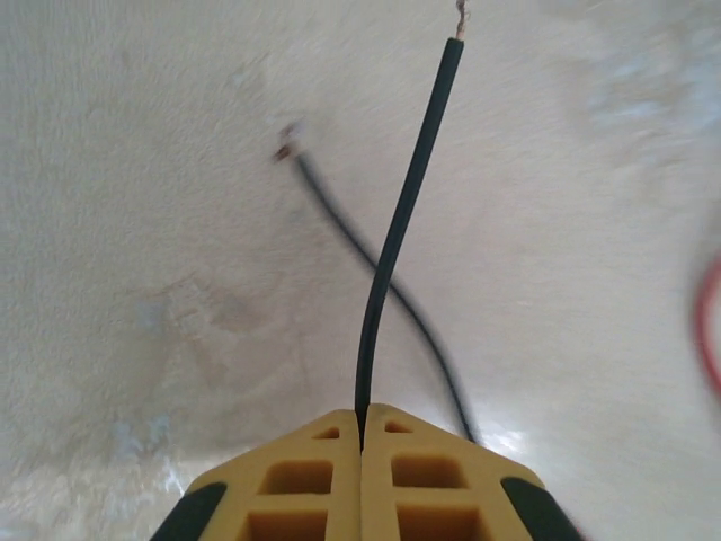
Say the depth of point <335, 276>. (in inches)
4.4 in
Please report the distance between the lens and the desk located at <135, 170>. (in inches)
4.1 in
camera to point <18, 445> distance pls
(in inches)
4.1 in
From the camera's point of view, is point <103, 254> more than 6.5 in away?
no
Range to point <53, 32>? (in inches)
3.9 in
